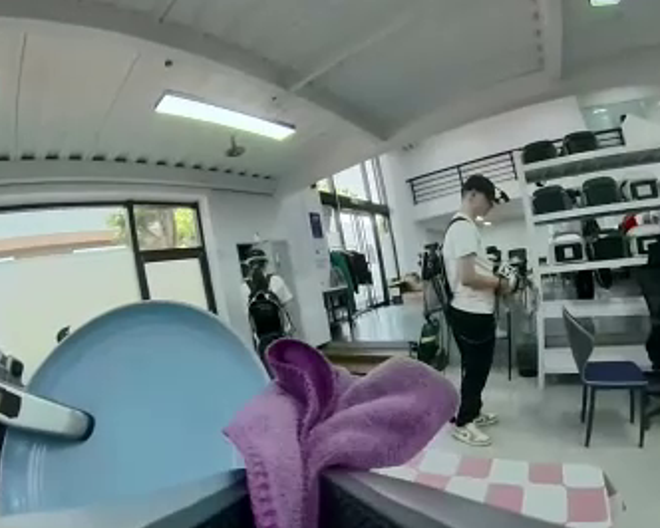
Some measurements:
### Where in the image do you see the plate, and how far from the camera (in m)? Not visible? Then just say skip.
(136, 399), 0.2 m

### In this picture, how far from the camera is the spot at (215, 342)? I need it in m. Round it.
0.2 m

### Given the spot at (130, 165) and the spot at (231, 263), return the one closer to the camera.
the spot at (130, 165)

